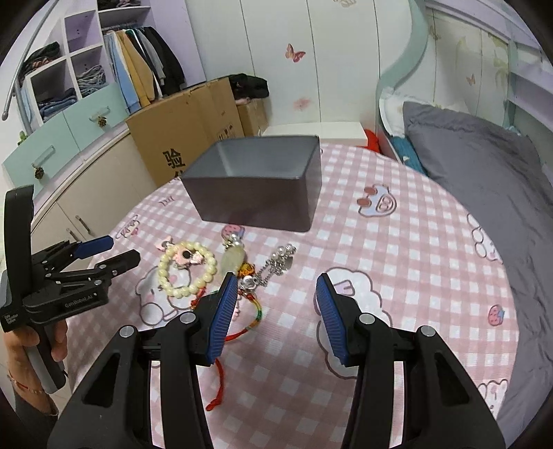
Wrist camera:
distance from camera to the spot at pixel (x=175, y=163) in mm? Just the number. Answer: 879
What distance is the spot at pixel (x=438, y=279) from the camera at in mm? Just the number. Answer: 149
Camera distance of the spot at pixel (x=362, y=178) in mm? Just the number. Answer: 267
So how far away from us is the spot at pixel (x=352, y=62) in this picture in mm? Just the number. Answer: 938
